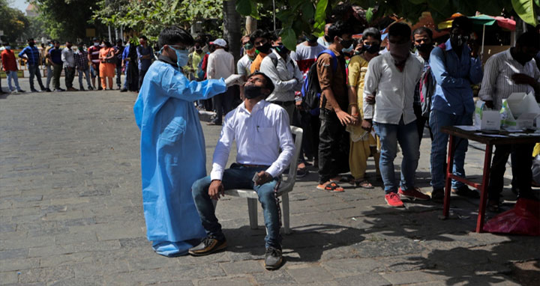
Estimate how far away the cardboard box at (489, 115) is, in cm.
512.9
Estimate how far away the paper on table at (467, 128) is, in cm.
532.4
